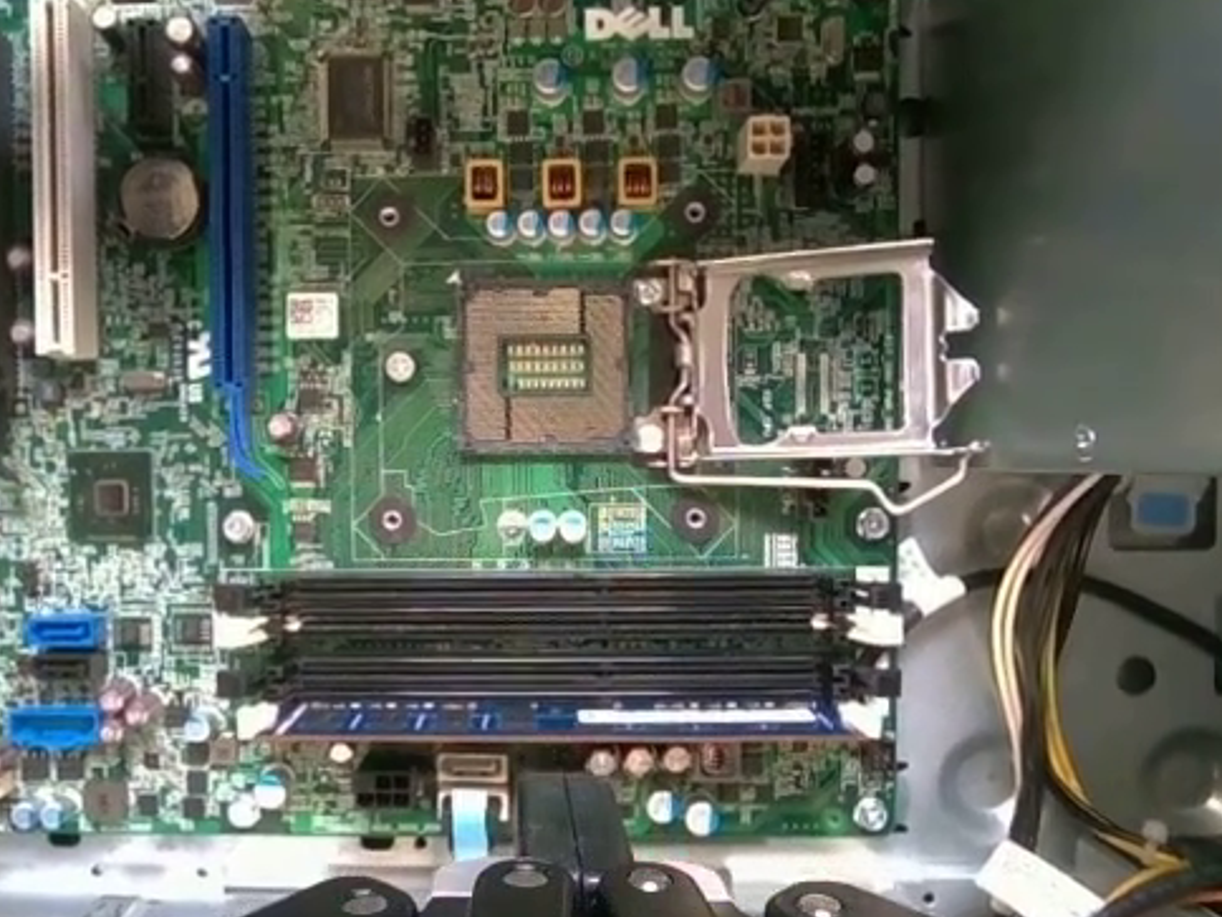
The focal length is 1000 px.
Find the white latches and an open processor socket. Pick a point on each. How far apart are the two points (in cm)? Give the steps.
White latches: at (872, 630), depth ≈ 23.0 cm
Open processor socket: at (541, 362), depth ≈ 24.6 cm
Gap across the image ≈ 9.9 cm
Depth gap = 24.6 - 23.0 = 1.6 cm
Straight-line distance = √(gap across the image² + depth gap²) = √(9.9² + 1.6²) = 10.0 cm
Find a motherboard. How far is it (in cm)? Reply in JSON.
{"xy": [415, 289], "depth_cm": 24.8}
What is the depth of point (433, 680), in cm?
24.7
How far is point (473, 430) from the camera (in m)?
0.248
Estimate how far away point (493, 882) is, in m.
0.114
